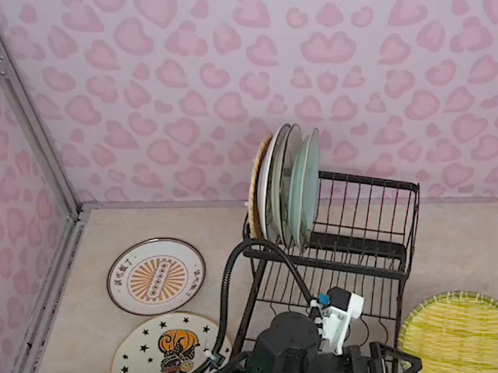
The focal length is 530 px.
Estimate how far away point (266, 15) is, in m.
0.938
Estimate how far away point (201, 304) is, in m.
1.066
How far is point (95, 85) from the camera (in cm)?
103.0
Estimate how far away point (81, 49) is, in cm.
97.5
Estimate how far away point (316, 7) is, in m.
0.927
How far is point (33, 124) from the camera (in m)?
1.062
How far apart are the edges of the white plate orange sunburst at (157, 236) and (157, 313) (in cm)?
16.7
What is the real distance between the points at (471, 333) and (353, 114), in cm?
52.8
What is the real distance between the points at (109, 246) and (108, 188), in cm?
15.9
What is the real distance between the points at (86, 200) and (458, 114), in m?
0.865
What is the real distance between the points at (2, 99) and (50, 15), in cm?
18.8
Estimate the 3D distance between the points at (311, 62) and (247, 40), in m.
0.126
